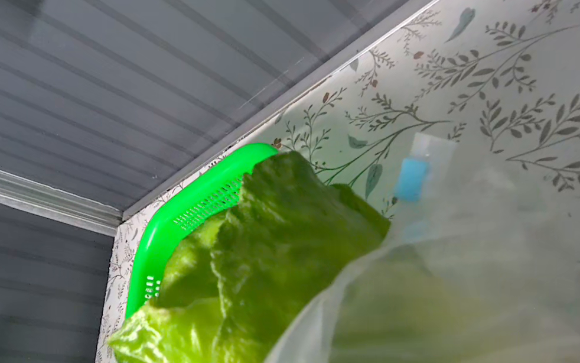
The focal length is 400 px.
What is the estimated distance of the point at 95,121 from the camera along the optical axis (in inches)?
23.26

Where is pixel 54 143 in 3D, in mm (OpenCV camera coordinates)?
(-401, -60, 635)

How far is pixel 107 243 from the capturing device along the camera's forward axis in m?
0.847

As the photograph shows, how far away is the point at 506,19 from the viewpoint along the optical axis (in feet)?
1.107

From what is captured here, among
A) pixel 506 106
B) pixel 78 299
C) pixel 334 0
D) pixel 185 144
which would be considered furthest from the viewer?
pixel 78 299

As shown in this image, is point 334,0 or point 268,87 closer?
point 334,0

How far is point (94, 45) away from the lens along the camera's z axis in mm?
469

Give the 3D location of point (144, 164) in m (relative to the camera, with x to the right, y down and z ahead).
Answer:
(-0.266, -0.029, 0.697)

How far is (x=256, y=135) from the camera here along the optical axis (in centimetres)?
53.3

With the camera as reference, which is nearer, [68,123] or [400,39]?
[400,39]

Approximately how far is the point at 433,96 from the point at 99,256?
74.3 cm

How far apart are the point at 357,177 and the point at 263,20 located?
0.653 ft

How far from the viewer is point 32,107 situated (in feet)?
1.823

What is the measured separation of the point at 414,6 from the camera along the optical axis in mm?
420

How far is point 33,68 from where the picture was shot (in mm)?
492

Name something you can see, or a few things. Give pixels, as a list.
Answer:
- blue slider [410,178]

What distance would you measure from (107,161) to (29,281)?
10.98 inches

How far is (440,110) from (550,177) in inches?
3.89
